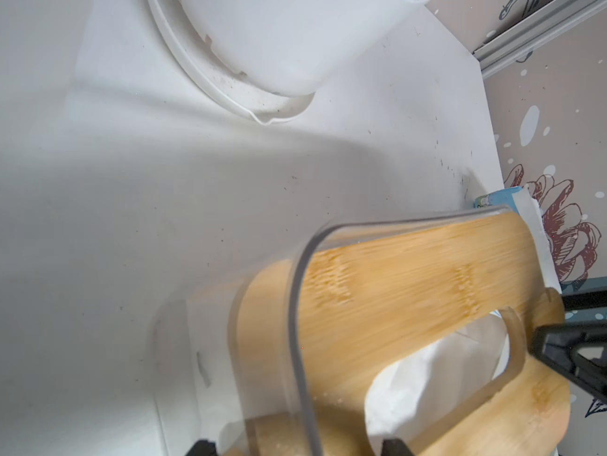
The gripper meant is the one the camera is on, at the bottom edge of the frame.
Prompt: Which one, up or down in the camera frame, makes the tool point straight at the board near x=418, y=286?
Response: up

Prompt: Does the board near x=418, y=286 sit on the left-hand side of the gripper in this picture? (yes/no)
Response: no

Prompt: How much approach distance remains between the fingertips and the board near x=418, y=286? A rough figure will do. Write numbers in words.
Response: three centimetres

